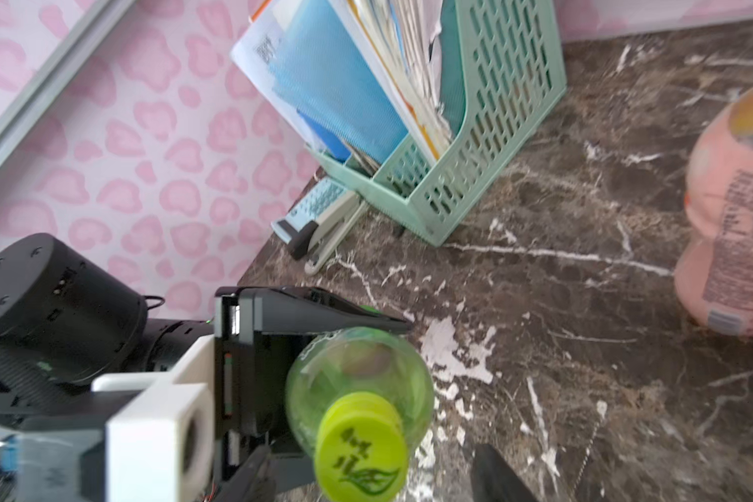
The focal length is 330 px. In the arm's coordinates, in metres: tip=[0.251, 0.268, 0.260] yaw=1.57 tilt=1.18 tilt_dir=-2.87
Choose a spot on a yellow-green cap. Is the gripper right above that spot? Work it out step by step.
Yellow-green cap: pixel (362, 463)
Where the gripper would land: (384, 467)
Gap right in the image: about -0.006 m
Gap up in the image: about 0.002 m
Image right, in the arm's axes = (cos(yaw), sin(yaw)) = (cos(1.57), sin(1.57)) = (0.001, 1.000)
Image up, in the arm's axes = (-sin(yaw), cos(yaw)) = (-1.000, 0.001)
Move = gap right * image right + gap up * image up = -0.006 * (0.001, 1.000) + 0.002 * (-1.000, 0.001) = (-0.002, -0.006) m
Goal = tip + move = (0.251, 0.268) + (-0.002, -0.006) = (0.249, 0.262) m
Length of the move = sqrt((-0.002)^2 + (-0.006)^2) = 0.006 m
Lined up (within 0.02 m)? 0.006 < 0.02, so yes
